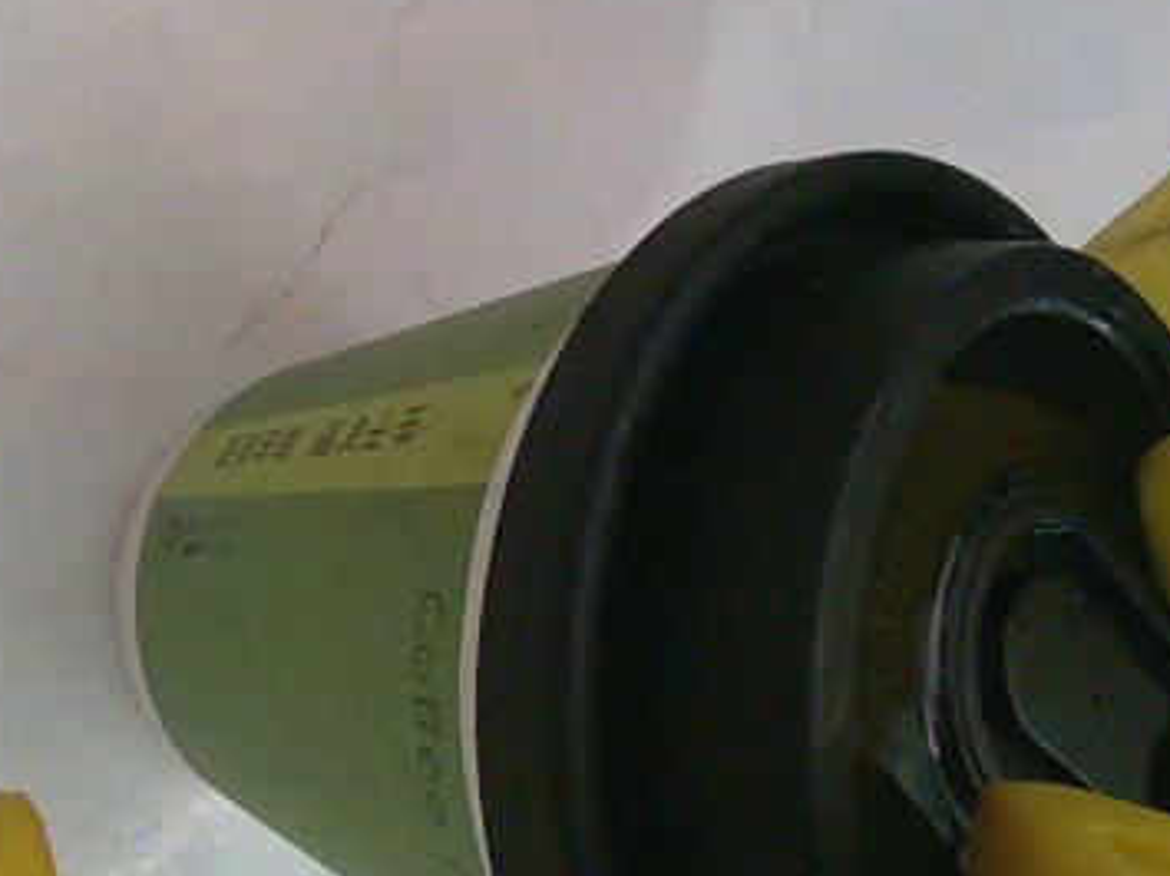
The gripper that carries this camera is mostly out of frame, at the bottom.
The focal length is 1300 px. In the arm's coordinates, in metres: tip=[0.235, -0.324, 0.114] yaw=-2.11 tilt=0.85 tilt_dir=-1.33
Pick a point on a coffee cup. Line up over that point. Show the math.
Coffee cup: pixel (315, 576)
Spot straight below the gripper: (502, 858)
Error right in the picture ~ 0.003 m
Error up in the picture ~ 0.019 m
Picture right, in the arm's axes = (cos(yaw), sin(yaw)) = (cos(-2.11), sin(-2.11)) = (-0.513, -0.858)
Picture up, in the arm's axes = (-sin(yaw), cos(yaw)) = (0.858, -0.513)
Move = error right * picture right + error up * picture up = 0.003 * (-0.513, -0.858) + 0.019 * (0.858, -0.513) = (0.015, -0.012) m
New position = tip + move = (0.235, -0.324) + (0.015, -0.012) = (0.250, -0.336) m
Distance to move = sqrt(0.015**2 + (-0.012)**2) = 0.019 m
Already lined up (within 0.02 m)? 0.019 < 0.02, so yes
